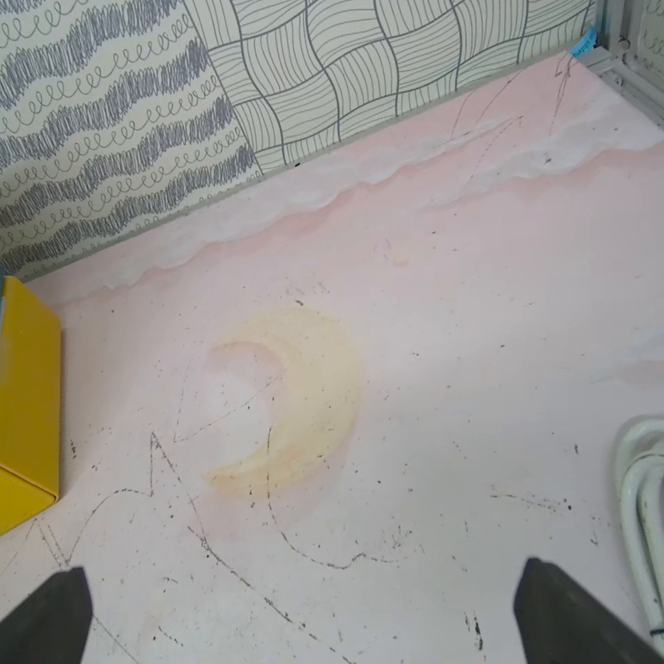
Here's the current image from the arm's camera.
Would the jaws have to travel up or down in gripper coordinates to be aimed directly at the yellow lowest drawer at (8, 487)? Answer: down
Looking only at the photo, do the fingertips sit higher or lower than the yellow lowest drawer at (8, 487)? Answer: lower
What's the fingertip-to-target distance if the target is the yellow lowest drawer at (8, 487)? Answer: 315 mm
